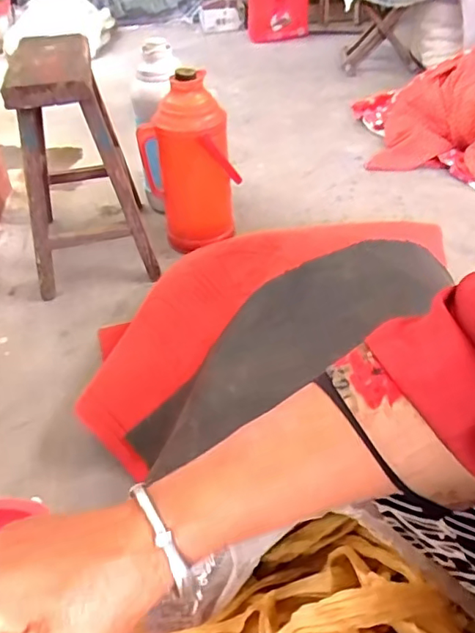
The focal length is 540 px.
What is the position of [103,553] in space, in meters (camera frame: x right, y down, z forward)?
(-0.060, 0.107, 0.245)

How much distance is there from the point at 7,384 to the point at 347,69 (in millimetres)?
2056

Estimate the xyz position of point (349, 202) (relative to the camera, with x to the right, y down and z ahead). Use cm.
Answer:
(30.1, -30.6, 146.5)

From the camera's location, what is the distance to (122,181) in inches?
42.87

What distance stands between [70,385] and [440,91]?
1369mm

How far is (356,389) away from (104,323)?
0.860 meters

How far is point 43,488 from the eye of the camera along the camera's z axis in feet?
2.652

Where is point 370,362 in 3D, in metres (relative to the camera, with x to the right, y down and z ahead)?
(0.072, 0.025, 0.295)

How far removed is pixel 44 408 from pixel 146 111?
73.1 centimetres

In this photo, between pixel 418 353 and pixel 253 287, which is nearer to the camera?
pixel 418 353

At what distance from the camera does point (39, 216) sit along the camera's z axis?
3.521 ft

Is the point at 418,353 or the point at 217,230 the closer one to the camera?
the point at 418,353

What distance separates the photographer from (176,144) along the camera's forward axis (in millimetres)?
1077

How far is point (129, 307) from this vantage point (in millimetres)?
1129

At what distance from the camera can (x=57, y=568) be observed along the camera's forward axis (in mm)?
236

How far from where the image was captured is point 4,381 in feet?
3.217

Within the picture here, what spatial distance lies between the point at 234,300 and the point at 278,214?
0.671 metres

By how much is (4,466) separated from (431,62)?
2.290 metres

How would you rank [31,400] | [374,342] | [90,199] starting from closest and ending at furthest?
1. [374,342]
2. [31,400]
3. [90,199]

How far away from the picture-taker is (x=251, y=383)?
67.1cm

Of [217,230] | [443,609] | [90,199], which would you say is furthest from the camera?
[90,199]

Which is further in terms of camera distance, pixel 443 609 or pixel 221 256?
pixel 221 256

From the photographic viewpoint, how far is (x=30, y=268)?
4.062ft
